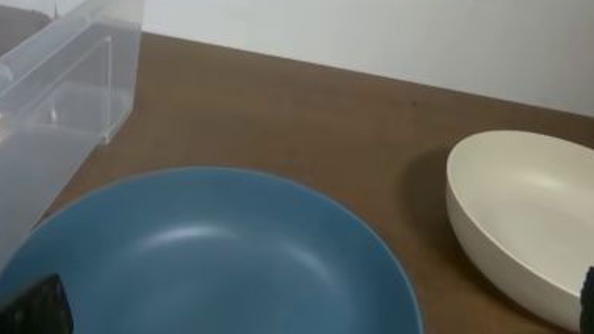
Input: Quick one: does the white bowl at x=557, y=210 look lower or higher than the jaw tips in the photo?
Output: Higher.
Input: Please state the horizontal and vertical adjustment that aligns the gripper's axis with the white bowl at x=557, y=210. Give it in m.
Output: Right: 0.21 m and down: 0.18 m.
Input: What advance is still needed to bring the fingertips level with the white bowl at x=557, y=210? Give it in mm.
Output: 289 mm.
